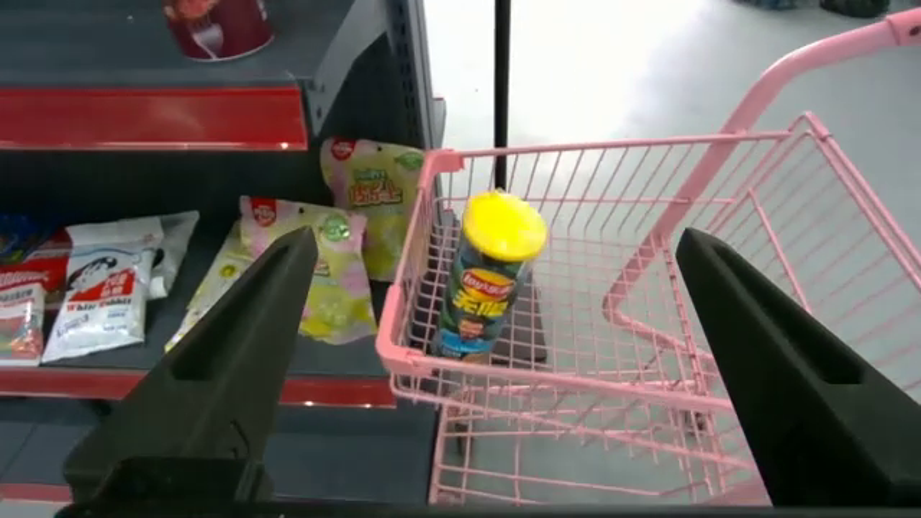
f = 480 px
[request] Towing the yellow lid and the yellow-green pouch away from the lens together, is the yellow-green pouch the trailing one?
[reply] no
[request] Would an on-camera flash light the yellow-green pouch more strongly than the yellow lid?
[reply] no
